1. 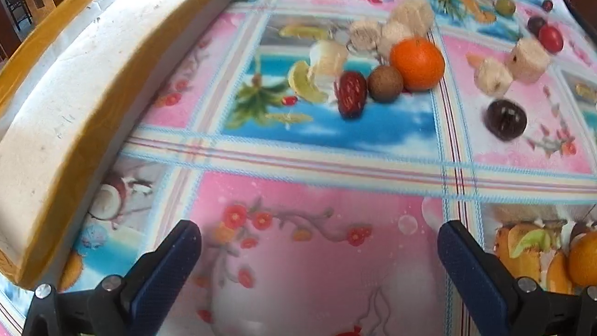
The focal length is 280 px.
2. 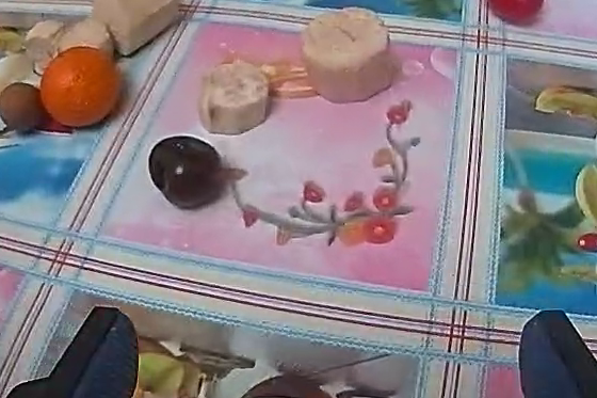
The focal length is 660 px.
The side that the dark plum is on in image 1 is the right.
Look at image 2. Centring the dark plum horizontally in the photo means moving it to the right.
